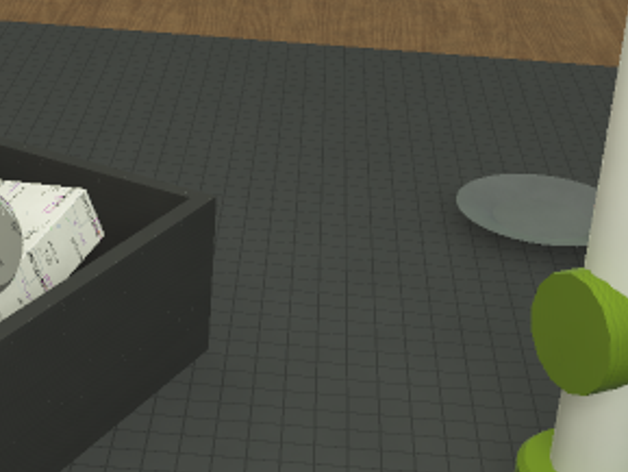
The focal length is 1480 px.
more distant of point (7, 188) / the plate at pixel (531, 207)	The plate at pixel (531, 207)
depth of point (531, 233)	127 cm
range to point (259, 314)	111 cm
